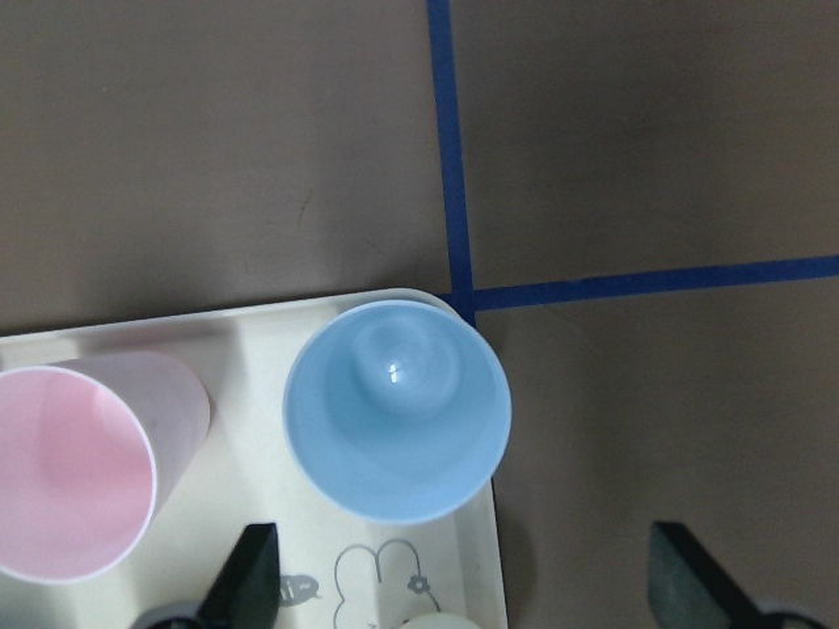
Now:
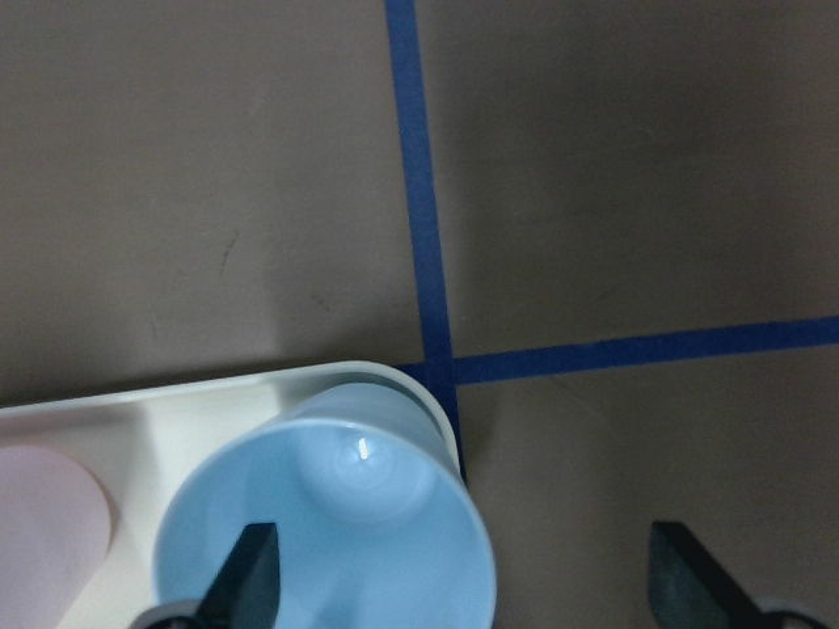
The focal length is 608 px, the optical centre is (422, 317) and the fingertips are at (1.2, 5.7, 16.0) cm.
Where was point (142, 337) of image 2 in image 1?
[237, 269]
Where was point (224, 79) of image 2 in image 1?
[304, 73]
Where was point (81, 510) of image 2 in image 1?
[188, 401]
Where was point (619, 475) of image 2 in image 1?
[599, 382]
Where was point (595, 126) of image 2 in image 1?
[583, 115]
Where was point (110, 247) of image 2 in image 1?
[214, 200]
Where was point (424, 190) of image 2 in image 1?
[454, 162]
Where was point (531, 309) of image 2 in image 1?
[532, 254]
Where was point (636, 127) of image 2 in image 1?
[613, 117]
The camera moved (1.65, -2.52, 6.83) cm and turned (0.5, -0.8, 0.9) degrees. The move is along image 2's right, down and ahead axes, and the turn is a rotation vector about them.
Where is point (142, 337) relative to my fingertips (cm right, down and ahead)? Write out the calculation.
Same point in image 1: (237, 269)
Lens distortion: small
With the camera's turn undone = (237, 269) rotated by (-0.5, 0.8, -0.9) degrees = (246, 277)
Parallax in x = 246 − 142 = 104 px
Pixels from centre = 246 − 422 = -176 px
Depth = (focal length × move right − pixels from centre × move ahead) ÷ parallax = (608 × 1.65 − (-176) × 6.83) ÷ 104 = (1003.2 − (-1202.08)) ÷ 104 = 2205.28 ÷ 104 = 21.2 cm
Right of the camera = (x − centre x) × depth ÷ focal length = (142 − 422) × 21.2 ÷ 608 = -9.8 cm
Down from the camera = (y − centre y) × depth ÷ focal length = (337 − 317) × 21.2 ÷ 608 = 0.7 cm
From the fingertips = (right, down, depth) − fingertips = (-9.8, 0.7, 21.2) − (1.2, 5.7, 16.0) = (-11.0, -5.0, 5.2) cm
Between the fingers? no
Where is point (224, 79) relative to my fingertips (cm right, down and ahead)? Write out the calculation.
Same point in image 1: (304, 73)
Lens distortion: small
With the camera's turn undone = (304, 73) rotated by (-0.5, 0.8, -0.9) degrees = (309, 82)
Parallax in x = 309 − 224 = 85 px
Pixels from centre = 309 − 422 = -113 px
Depth = (focal length × move right − pixels from centre × move ahead) ÷ parallax = (608 × 1.65 − (-113) × 6.83) ÷ 85 = (1003.2 − (-771.79)) ÷ 85 = 1774.99 ÷ 85 = 20.9 cm
Right of the camera = (x − centre x) × depth ÷ focal length = (224 − 422) × 20.9 ÷ 608 = -6.8 cm
Down from the camera = (y − centre y) × depth ÷ focal length = (79 − 317) × 20.9 ÷ 608 = -8.2 cm
From the fingertips = (right, down, depth) − fingertips = (-6.8, -8.2, 20.9) − (1.2, 5.7, 16.0) = (-8.0, -13.9, 4.9) cm
Between the fingers? no
